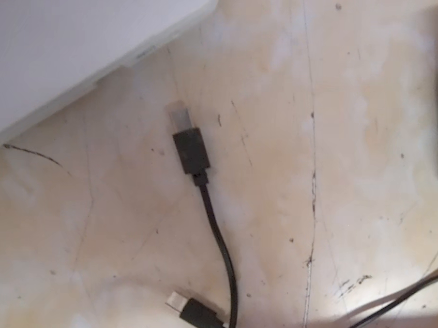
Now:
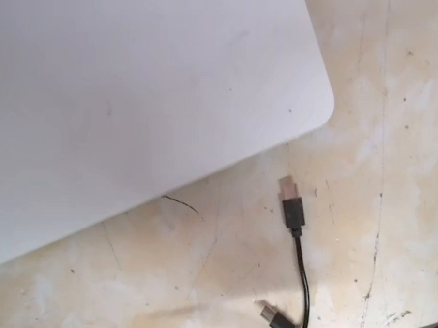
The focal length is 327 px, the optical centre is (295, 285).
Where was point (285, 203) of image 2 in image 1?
[177, 138]
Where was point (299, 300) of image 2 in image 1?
[220, 275]
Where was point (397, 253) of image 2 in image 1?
[343, 198]
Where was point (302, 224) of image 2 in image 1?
[206, 167]
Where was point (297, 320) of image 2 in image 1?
[220, 304]
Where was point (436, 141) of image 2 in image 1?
[383, 25]
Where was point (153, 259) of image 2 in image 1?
[14, 236]
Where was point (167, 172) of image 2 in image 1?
out of view
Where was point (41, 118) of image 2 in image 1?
out of view
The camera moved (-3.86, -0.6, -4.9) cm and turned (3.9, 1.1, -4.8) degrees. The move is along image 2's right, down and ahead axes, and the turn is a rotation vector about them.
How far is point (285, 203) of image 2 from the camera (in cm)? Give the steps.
Match in image 1: (177, 138)
Lens distortion: small, but non-square pixels can throw off triangulation
Depth by eye ≈ 17.6 cm
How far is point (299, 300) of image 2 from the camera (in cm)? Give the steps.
Match in image 1: (220, 275)
Lens distortion: small
With the camera's turn undone = (220, 275) rotated by (-3.9, -1.1, 4.8) degrees = (214, 291)
Disparity in x = 214 - 299 = -85 px
Pixels from centre = 214 - 295 = -81 px
Depth = (focal length · move right - pixels from centre · move ahead) / disparity = (327 · (-3.86) - (-81) · (-4.9)) / (-85) = (-1262.22 - 396.9) / (-85) = -1659.12 / (-85) = 19.5 cm
